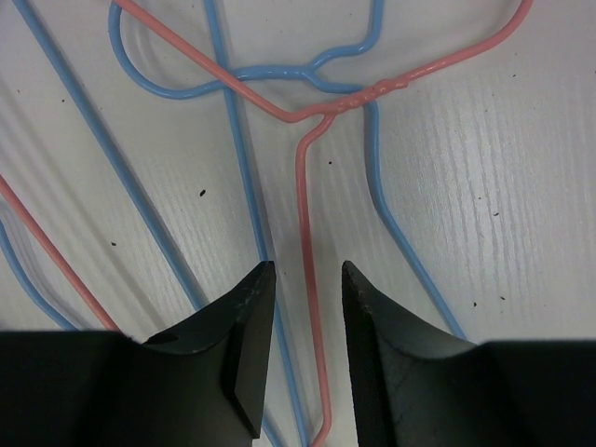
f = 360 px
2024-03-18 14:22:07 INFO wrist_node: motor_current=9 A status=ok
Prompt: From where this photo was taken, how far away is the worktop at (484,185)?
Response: 14.9 cm

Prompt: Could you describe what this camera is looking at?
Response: Several thin blue and pinkish-red cords lie across a pale grey surface marked with small dark specks. Some of them branch or cross over each other near the top. Two black gripper fingers reach in from the bottom edge.

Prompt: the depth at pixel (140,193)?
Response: 15.9 cm

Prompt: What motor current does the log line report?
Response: 9 A

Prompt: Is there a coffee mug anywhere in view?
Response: No, there isn't one.

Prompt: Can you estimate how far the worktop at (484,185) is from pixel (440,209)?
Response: 2.0 cm

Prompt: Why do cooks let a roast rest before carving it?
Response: Resting helps the meat hold on to its juices when it's sliced.

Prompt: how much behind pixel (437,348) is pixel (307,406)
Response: 13.4 cm

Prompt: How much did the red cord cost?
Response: The photo can't tell me that.

